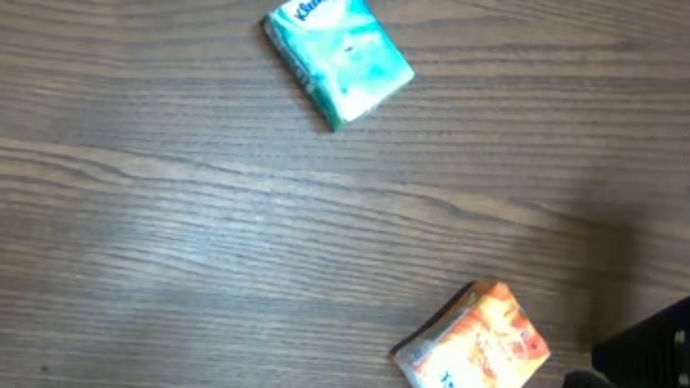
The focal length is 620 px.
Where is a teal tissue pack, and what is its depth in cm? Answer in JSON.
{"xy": [346, 63], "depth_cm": 33.7}
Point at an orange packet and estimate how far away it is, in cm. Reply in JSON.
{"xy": [469, 358], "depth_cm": 33.0}
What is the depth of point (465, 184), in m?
0.376
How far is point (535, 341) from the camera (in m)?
0.335
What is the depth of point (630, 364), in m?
0.337
